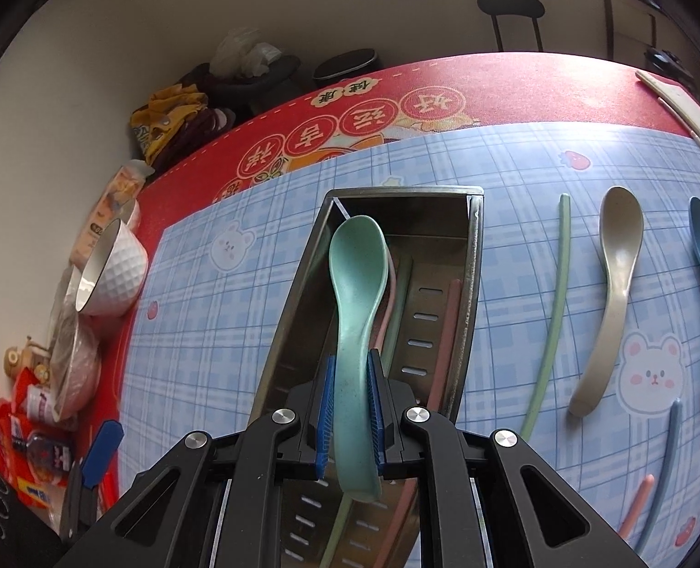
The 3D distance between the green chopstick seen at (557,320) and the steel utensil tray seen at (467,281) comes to sixty-seven millimetres.
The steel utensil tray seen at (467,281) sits one hundred seventeen millimetres from the camera.
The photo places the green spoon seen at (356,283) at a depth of one hundred forty-seven millimetres.
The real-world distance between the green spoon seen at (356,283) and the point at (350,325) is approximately twenty-six millimetres.
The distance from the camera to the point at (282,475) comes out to sixty-four millimetres.
